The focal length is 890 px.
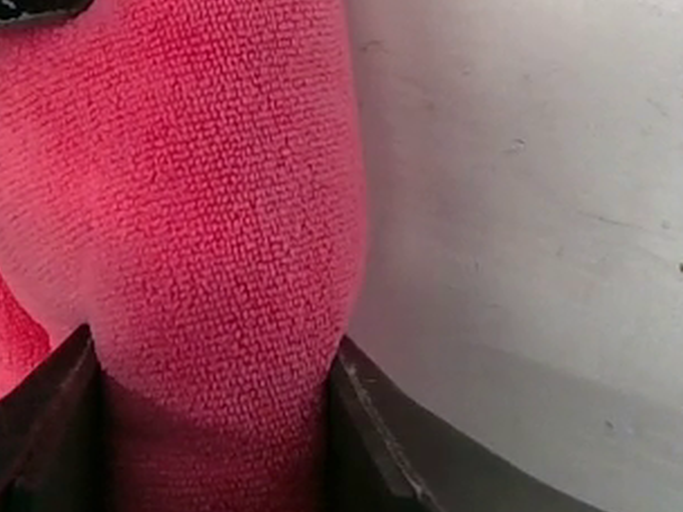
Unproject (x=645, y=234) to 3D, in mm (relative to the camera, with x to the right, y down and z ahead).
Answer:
(48, -4, 149)

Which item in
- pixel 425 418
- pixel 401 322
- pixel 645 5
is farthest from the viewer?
pixel 401 322

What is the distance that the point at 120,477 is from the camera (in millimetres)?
125

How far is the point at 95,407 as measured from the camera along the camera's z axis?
0.117 metres

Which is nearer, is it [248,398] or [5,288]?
[248,398]

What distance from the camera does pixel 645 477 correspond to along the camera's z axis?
159 mm

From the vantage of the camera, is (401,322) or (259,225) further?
(401,322)

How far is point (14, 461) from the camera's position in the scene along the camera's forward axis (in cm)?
8.5

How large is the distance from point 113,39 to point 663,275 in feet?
0.310

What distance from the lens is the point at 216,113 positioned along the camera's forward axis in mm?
116

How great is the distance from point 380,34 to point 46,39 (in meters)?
0.060

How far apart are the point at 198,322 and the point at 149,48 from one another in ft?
0.122

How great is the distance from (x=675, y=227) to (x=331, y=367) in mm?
62

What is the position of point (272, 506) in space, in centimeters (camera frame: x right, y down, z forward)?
(-1.0, 3.6, 12.7)

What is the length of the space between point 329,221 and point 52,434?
0.049 m

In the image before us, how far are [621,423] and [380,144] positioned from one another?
63mm

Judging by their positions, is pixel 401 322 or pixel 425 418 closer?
pixel 425 418

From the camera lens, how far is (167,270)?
0.378 feet

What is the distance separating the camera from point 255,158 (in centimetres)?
11.6

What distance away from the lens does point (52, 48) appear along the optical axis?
0.382ft

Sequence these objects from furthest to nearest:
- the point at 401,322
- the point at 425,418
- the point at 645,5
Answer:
the point at 401,322 > the point at 645,5 > the point at 425,418

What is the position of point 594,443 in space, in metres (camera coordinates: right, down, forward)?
(0.043, 0.032, 0.160)

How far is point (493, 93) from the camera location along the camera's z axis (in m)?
0.151
